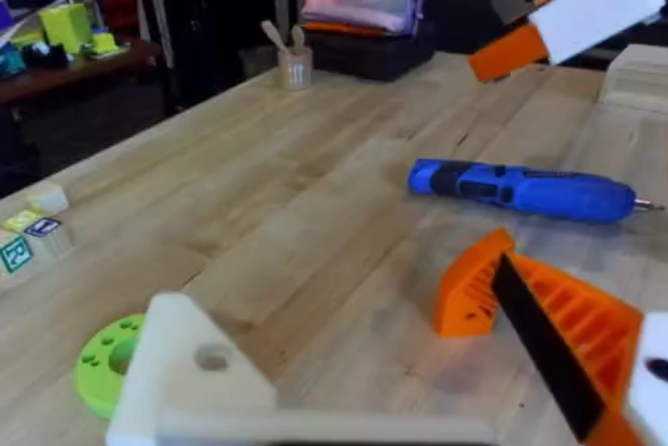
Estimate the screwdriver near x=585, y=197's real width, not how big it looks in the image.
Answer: It measures about 4.2 cm.
